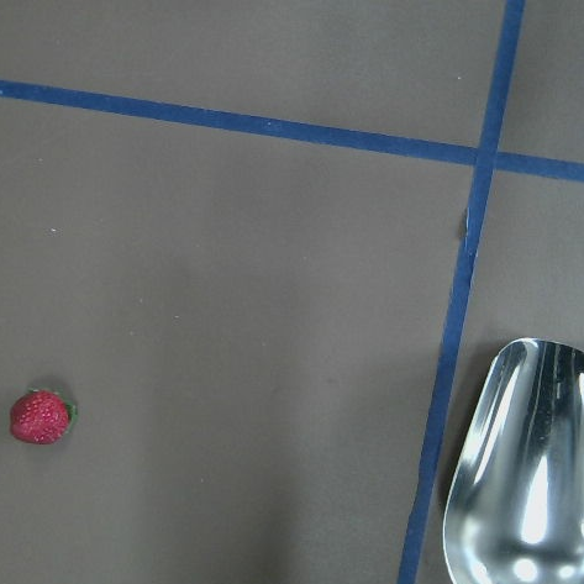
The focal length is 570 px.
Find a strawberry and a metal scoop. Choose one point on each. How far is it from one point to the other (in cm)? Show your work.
Strawberry: pixel (41, 416), depth ≈ 31.8 cm
Metal scoop: pixel (546, 517), depth ≈ 29.9 cm
Gap in the image plane ≈ 27.7 cm
Depth gap = 31.8 − 29.9 = 1.9 cm
Total distance = √(gap in the image plane² + depth gap²) = √(27.7² + 1.9²) = 27.8 cm
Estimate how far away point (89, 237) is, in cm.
33.7
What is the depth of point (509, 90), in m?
0.311
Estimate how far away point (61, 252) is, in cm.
33.9
